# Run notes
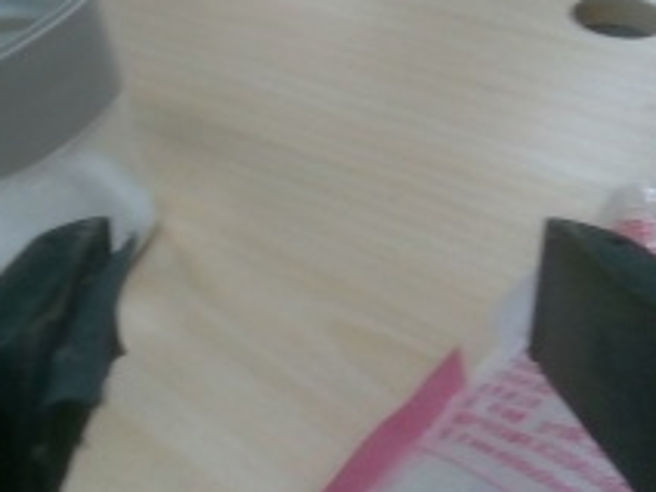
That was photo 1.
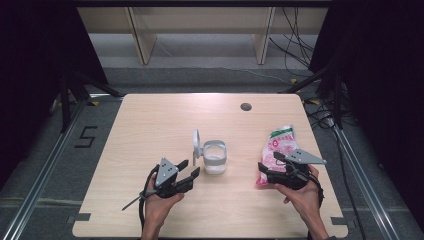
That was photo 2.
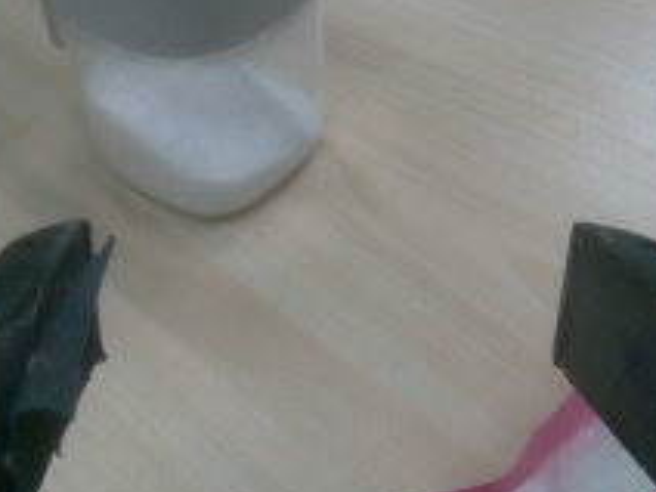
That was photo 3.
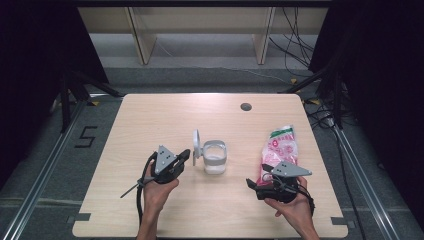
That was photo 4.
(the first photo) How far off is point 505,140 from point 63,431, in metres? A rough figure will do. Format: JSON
{"result_m": 0.26}
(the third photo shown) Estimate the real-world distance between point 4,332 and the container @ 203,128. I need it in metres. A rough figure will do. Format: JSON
{"result_m": 0.14}
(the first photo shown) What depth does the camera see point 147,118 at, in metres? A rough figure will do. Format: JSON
{"result_m": 0.32}
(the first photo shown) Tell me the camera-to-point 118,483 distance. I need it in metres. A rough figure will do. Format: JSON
{"result_m": 0.20}
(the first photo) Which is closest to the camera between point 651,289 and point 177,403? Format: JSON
{"result": "point 651,289"}
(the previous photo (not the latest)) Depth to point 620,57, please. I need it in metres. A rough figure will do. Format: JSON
{"result_m": 0.30}
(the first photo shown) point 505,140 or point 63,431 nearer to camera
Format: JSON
{"result": "point 63,431"}
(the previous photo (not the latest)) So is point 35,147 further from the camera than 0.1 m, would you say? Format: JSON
{"result": true}
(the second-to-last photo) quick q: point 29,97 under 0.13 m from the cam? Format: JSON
{"result": false}
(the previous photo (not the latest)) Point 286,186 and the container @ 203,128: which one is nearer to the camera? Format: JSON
{"result": "container @ 203,128"}
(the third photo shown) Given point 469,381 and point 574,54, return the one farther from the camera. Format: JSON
{"result": "point 574,54"}
